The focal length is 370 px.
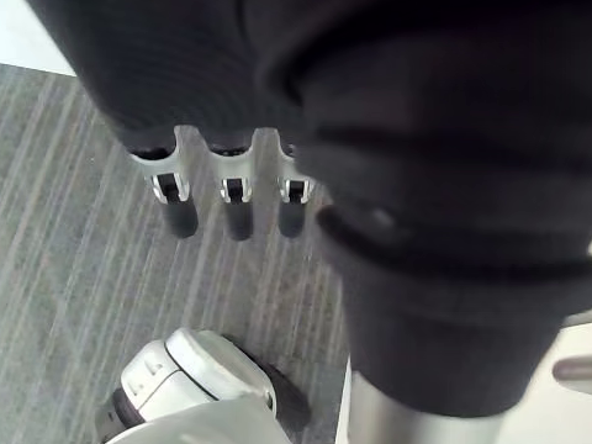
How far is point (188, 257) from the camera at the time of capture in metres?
0.602

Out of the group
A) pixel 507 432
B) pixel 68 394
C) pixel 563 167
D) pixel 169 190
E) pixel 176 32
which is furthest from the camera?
pixel 68 394

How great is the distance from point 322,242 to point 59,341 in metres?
0.638

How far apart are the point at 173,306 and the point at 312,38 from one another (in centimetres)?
57.8

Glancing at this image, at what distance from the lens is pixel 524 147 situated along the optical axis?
45 mm

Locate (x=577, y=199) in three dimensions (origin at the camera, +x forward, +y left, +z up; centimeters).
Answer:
(4.6, -3.4, 0.3)

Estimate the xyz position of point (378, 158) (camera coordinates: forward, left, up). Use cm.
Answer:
(4.9, -1.1, 0.8)

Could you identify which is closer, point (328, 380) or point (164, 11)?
point (164, 11)

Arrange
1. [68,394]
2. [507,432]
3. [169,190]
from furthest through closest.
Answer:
[68,394]
[507,432]
[169,190]

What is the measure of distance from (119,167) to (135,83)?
2.050ft

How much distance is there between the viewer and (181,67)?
73 mm

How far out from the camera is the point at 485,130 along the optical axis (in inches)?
1.96

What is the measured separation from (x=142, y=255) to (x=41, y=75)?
1.245ft

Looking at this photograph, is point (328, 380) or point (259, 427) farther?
point (328, 380)

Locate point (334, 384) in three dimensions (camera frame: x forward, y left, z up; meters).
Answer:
(0.565, -0.062, -0.255)

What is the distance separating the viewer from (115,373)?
54.4 cm

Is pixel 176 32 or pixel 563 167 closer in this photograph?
pixel 563 167

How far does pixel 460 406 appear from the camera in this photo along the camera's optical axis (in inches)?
2.33

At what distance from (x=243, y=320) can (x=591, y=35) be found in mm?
570

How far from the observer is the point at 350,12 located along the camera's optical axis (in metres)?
0.055

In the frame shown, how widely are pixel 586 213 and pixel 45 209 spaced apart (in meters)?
0.716

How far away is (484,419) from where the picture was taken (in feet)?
0.221

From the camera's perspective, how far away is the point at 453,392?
0.057 meters
